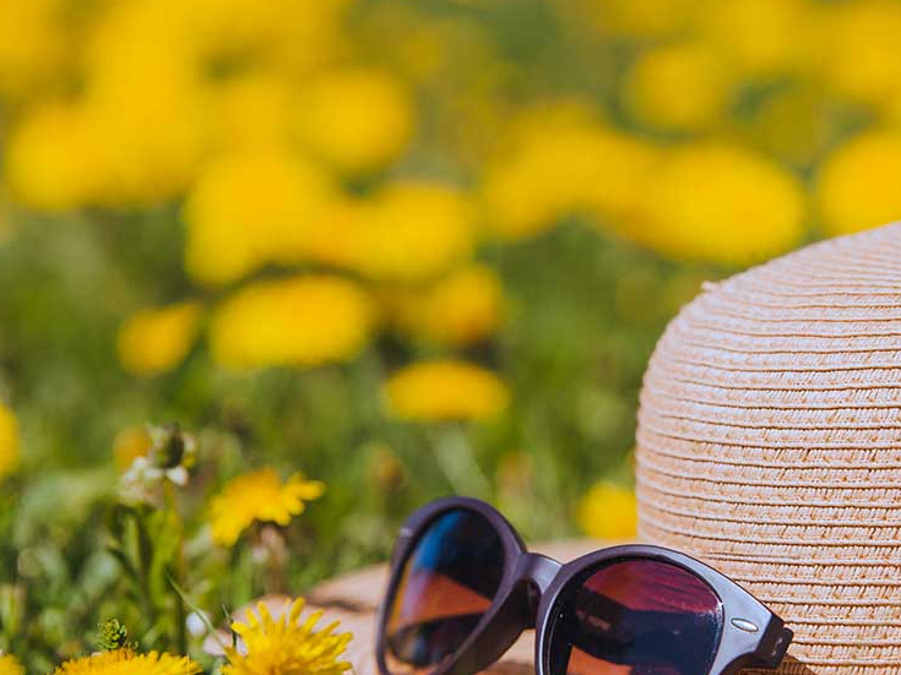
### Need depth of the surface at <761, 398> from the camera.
About 59.1 centimetres.

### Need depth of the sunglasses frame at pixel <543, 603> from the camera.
About 59.7 centimetres.

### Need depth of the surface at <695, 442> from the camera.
About 60.6 centimetres.

